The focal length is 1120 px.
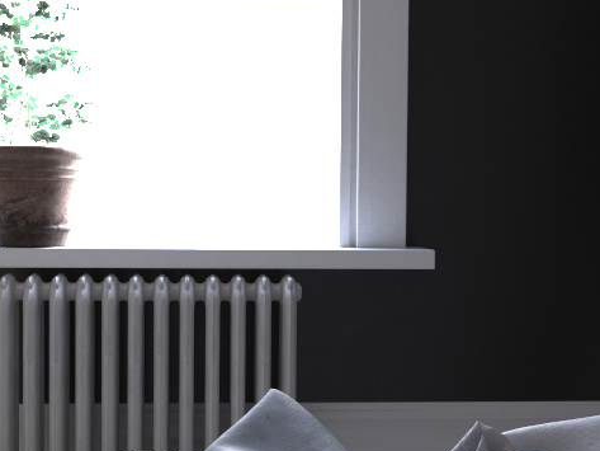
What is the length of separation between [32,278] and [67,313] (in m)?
0.23

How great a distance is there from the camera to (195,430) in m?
4.14

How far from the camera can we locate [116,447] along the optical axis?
3.86 m

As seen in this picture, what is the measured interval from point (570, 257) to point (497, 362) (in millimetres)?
483

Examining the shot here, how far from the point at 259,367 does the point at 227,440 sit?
239cm

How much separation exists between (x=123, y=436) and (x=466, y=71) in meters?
1.85

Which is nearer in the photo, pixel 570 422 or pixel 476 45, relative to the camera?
pixel 570 422

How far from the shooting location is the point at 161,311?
3.75 metres

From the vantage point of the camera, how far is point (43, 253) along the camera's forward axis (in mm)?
3805

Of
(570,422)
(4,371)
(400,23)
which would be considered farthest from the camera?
(400,23)

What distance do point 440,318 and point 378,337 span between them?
0.25 metres

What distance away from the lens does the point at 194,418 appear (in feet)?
13.6

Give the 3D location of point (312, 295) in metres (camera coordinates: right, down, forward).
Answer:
(0.05, 0.26, 4.19)

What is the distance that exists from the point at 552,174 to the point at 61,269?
187cm

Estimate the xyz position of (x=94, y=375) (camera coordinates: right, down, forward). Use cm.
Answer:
(-76, 55, 413)

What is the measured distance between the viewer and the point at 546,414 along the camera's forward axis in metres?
4.26

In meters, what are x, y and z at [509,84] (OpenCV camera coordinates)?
(0.78, -0.53, 4.24)

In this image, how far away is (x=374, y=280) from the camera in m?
4.21

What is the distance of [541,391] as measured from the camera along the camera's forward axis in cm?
428

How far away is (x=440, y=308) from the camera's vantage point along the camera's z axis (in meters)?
4.23

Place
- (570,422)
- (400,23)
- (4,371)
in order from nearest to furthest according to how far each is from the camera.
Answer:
(570,422)
(4,371)
(400,23)

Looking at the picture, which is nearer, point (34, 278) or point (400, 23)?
point (34, 278)

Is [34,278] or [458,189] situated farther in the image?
[458,189]
